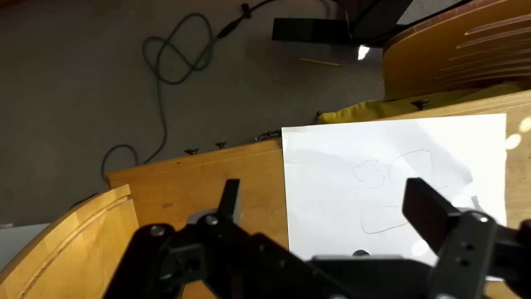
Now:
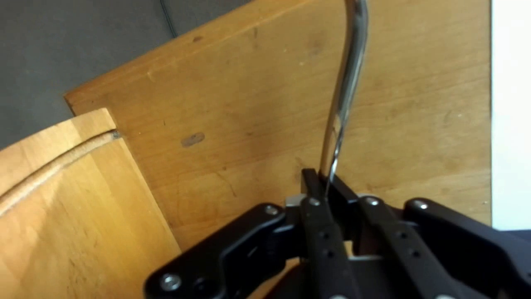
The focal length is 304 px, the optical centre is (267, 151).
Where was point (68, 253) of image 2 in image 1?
[103, 248]
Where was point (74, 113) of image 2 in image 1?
[109, 184]
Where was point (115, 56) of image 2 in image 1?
[108, 121]
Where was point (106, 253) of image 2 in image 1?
[115, 253]
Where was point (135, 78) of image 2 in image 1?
[146, 173]
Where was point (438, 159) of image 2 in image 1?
[269, 228]
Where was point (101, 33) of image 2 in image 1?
[102, 102]
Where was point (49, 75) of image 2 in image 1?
[45, 126]
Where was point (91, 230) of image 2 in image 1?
[112, 241]
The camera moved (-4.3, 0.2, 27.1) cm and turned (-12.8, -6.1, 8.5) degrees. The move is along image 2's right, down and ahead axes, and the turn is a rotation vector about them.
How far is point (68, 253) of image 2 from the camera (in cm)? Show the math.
In image 1: (103, 248)
Lens distortion: small
With the camera's turn undone = (103, 248) rotated by (12.8, 6.1, -8.5) degrees = (159, 193)
Disparity in x = 159 − 68 = 91 px
Pixels from centre = 159 − 267 = -108 px
Depth = (focal length × move right − pixels from centre × move ahead) ÷ disparity = (304 × (-4.3) − (-108) × 27.1) ÷ 91 = (-1307.2 − (-2926.8)) ÷ 91 = 1619.6 ÷ 91 = 17.8 cm
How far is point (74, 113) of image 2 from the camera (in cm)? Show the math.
In image 1: (109, 184)
Lens distortion: small
With the camera's turn undone = (109, 184) rotated by (12.8, 6.1, -8.5) degrees = (150, 136)
Disparity in x = 150 − 74 = 76 px
Pixels from centre = 150 − 267 = -117 px
Depth = (focal length × move right − pixels from centre × move ahead) ÷ disparity = (304 × (-4.3) − (-117) × 27.1) ÷ 76 = (-1307.2 − (-3170.7)) ÷ 76 = 1863.5 ÷ 76 = 24.5 cm
